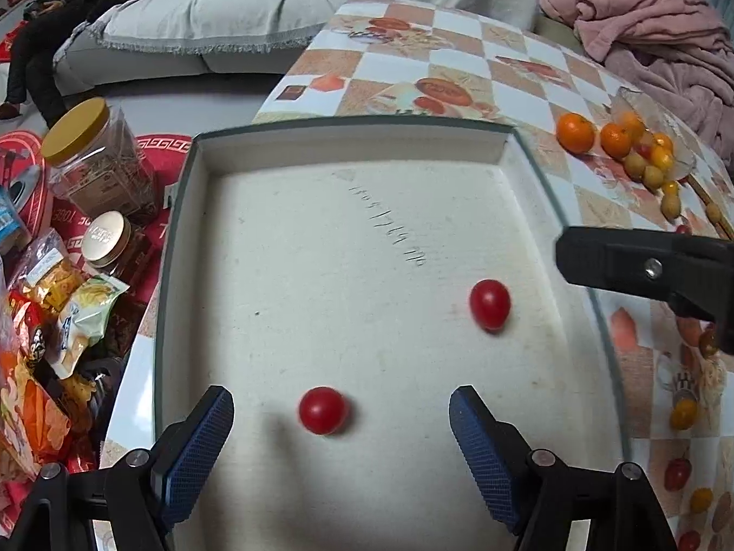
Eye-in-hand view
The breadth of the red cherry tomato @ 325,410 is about 1.9 centimeters.
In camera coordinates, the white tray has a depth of 16.5 centimeters.
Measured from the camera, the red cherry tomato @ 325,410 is 12.6 centimeters away.
